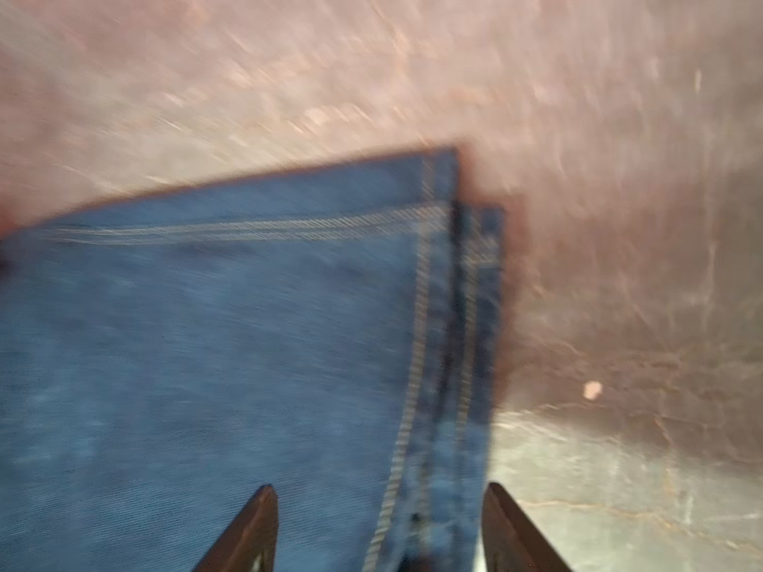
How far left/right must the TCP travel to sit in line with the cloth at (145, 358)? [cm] 12.4 cm left
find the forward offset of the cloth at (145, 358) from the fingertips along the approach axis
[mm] 102 mm
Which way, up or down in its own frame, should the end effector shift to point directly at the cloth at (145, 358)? down
